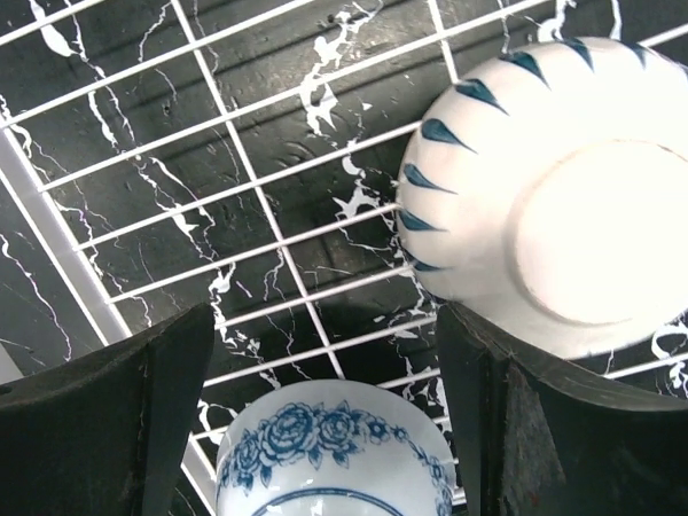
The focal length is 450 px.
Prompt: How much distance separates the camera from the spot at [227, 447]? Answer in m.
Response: 0.203 metres.

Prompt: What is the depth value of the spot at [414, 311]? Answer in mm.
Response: 240 millimetres.

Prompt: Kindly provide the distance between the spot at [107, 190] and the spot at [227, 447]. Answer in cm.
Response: 13.9 centimetres.

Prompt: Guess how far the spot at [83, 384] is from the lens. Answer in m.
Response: 0.078 metres.

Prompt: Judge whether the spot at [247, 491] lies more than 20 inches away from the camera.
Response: No.

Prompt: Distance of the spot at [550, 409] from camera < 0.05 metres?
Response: No.

